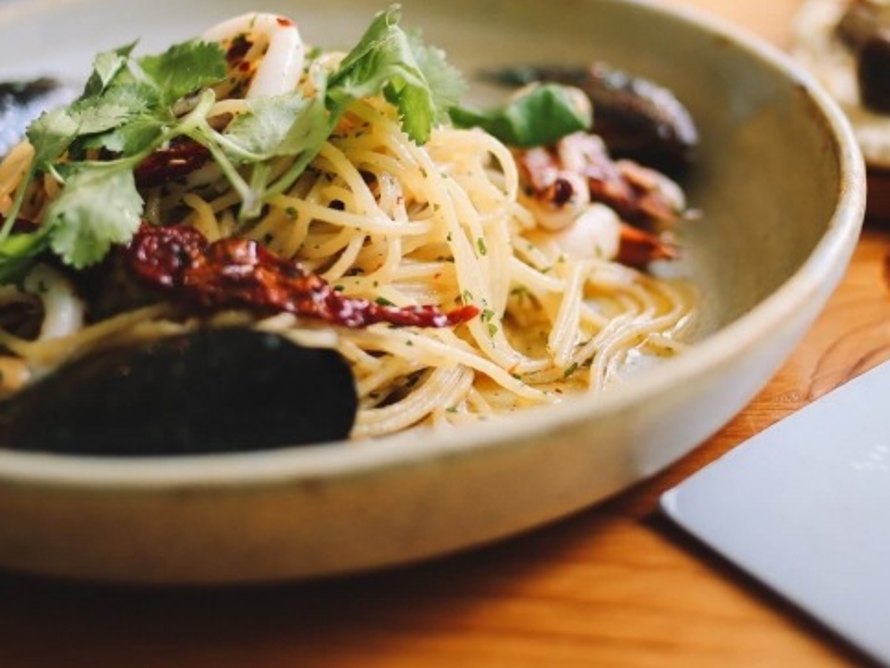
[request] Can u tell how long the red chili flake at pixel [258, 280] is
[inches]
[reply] 2.7 inches
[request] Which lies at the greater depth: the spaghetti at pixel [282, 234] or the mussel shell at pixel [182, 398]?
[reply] the spaghetti
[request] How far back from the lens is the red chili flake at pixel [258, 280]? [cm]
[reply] 31.1 centimetres
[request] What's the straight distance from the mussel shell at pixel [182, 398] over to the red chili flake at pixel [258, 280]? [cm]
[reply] 3.8 centimetres
